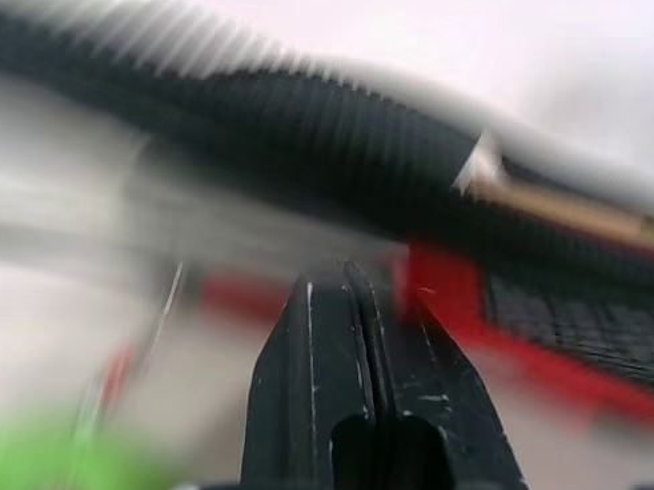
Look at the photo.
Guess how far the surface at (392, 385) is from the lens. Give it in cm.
6.4 cm.
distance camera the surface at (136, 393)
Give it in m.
0.190 m.
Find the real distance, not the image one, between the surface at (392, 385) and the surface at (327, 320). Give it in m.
0.012 m.
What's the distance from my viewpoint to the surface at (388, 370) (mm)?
66 mm.
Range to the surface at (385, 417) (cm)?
6.2 cm.
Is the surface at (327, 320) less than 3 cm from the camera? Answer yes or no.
No.
